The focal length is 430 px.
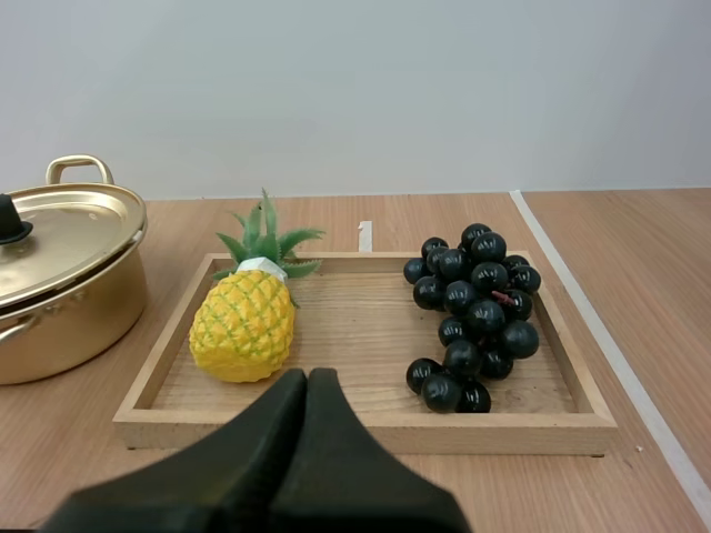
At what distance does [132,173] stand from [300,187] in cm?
18.8

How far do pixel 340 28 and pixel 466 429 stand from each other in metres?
0.350

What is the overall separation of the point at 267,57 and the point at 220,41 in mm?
44

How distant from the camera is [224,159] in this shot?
464 mm

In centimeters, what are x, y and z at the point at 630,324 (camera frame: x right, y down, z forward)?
(19.3, 3.8, 30.3)

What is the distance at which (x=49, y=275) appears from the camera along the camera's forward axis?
25.3cm

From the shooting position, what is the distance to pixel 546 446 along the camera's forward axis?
0.222 metres

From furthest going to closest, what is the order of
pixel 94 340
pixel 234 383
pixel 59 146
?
pixel 59 146, pixel 94 340, pixel 234 383

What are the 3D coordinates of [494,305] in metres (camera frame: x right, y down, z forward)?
(0.075, 0.019, 0.236)

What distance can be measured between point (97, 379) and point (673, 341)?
1.267 feet

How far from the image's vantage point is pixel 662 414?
0.244 m

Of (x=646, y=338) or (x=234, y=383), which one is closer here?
(x=234, y=383)

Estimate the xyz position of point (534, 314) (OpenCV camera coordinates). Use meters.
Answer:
(0.124, 0.031, 0.301)

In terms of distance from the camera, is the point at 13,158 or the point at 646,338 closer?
the point at 646,338

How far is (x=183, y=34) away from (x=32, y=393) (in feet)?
1.057

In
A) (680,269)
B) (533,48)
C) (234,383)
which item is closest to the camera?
(234,383)

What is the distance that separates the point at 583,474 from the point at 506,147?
0.330 metres

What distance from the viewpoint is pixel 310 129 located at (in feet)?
1.451

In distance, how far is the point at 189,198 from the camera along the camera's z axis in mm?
493

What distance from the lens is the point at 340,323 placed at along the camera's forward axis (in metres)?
0.304

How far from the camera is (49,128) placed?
448 mm

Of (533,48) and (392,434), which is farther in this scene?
(533,48)

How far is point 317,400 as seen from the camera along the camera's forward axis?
0.095 metres
